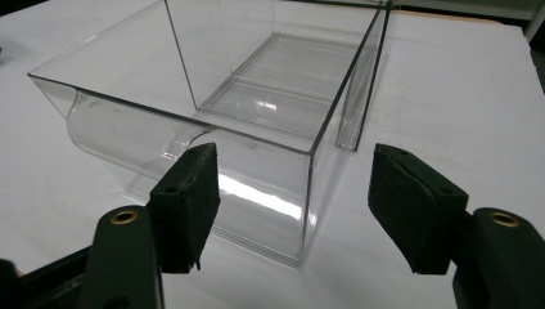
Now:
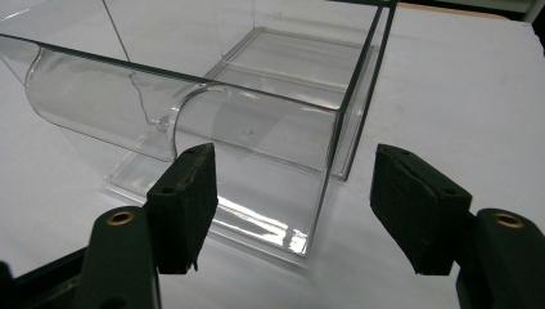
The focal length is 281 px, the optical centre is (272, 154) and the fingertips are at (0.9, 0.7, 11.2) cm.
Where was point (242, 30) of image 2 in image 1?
[262, 36]
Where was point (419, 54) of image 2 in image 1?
[419, 54]
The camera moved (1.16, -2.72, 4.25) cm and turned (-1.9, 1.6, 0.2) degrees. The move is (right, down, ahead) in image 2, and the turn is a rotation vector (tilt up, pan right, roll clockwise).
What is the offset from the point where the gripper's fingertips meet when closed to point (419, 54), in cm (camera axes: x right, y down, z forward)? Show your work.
In image 1: (419, 54)
Lens distortion: small
With the camera's turn undone = (419, 54) rotated by (1.9, -1.6, -0.2) degrees = (411, 44)
Disparity in y = 44 − 54 = -10 px
Pixels from centre = 44 − 154 = -110 px
Depth = (focal length × move down − pixels from centre × move ahead) ÷ disparity = (281 × (-2.72) − (-110) × 4.25) ÷ (-10) = (-764.32 − (-467.5)) ÷ (-10) = -296.82 ÷ (-10) = 29.7 cm
Right of the camera ≈ 15.8 cm
Down from the camera ≈ -10.6 cm
From the fingertips = (right, down, depth) − fingertips = (15.8, -10.6, 29.7) − (0.9, 0.7, 11.2) = (14.9, -11.3, 18.5) cm
Between the fingers? no
